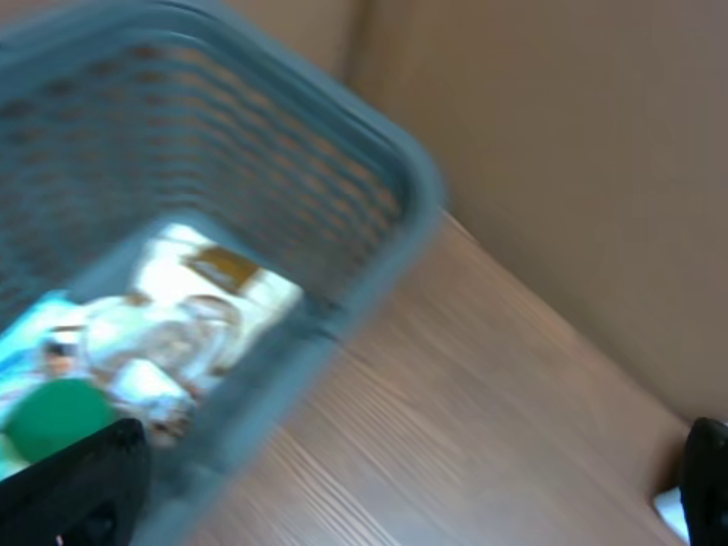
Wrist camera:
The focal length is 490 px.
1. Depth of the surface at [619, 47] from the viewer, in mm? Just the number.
475
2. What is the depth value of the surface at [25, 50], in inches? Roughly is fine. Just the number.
13
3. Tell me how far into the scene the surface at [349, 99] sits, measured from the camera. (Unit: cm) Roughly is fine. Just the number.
36
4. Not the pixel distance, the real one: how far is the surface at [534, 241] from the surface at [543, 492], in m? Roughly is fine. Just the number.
0.32
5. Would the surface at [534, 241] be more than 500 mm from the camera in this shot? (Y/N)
Y
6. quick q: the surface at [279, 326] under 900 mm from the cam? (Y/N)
Y
